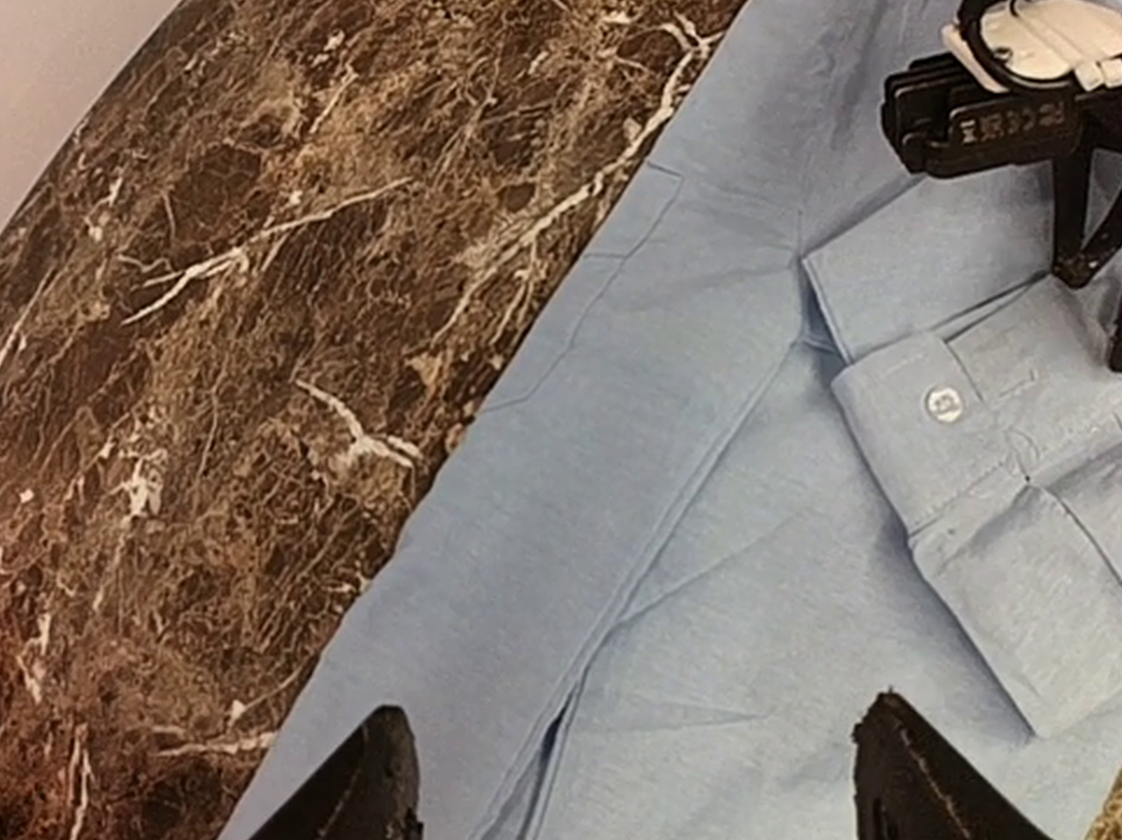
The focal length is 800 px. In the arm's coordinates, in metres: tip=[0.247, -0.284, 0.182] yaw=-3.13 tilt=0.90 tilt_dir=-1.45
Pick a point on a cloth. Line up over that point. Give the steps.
Cloth: at (808, 454)
Where the gripper would land: (708, 714)
Error right in the picture ≈ 0.038 m
Error up in the picture ≈ 0.085 m
Picture right, in the arm's axes = (cos(yaw), sin(yaw)) = (cos(-3.13), sin(-3.13)) = (-1.000, -0.012)
Picture up, in the arm's axes = (-sin(yaw), cos(yaw)) = (0.012, -1.000)
Move = error right × picture right + error up × picture up = 0.038 × (-1.000, -0.012) + 0.085 × (0.012, -1.000) = (-0.037, -0.085) m
New position = tip + move = (0.247, -0.284) + (-0.037, -0.085) = (0.210, -0.369) m
Distance to move = √((-0.037)² + (-0.085)²) = 0.093 m
Lined up to begin with (within 0.02 m)? 0.093 ≥ 0.02, so no
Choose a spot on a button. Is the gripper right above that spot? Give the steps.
Button: at (943, 403)
Where the gripper would land: (708, 714)
Error right in the picture ≈ 0.084 m
Error up in the picture ≈ 0.094 m
Picture right, in the arm's axes = (cos(yaw), sin(yaw)) = (cos(-3.13), sin(-3.13)) = (-1.000, -0.012)
Picture up, in the arm's axes = (-sin(yaw), cos(yaw)) = (0.012, -1.000)
Move = error right × picture right + error up × picture up = 0.084 × (-1.000, -0.012) + 0.094 × (0.012, -1.000) = (-0.083, -0.095) m
New position = tip + move = (0.247, -0.284) + (-0.083, -0.095) = (0.164, -0.379) m
Distance to move = √((-0.083)² + (-0.095)²) = 0.126 m
Lined up (within 0.02 m)? 0.126 ≥ 0.02, so no
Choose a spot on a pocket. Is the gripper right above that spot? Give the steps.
Pocket: at (652, 189)
Where the gripper would land: (708, 714)
Error right in the picture ≈ -0.012 m
Error up in the picture ≈ 0.201 m
Picture right, in the arm's axes = (cos(yaw), sin(yaw)) = (cos(-3.13), sin(-3.13)) = (-1.000, -0.012)
Picture up, in the arm's axes = (-sin(yaw), cos(yaw)) = (0.012, -1.000)
Move = error right × picture right + error up × picture up = -0.012 × (-1.000, -0.012) + 0.201 × (0.012, -1.000) = (0.014, -0.201) m
New position = tip + move = (0.247, -0.284) + (0.014, -0.201) = (0.261, -0.485) m
Distance to move = √(0.014² + (-0.201)²) = 0.201 m
Lined up (within 0.02 m)? 0.201 ≥ 0.02, so no
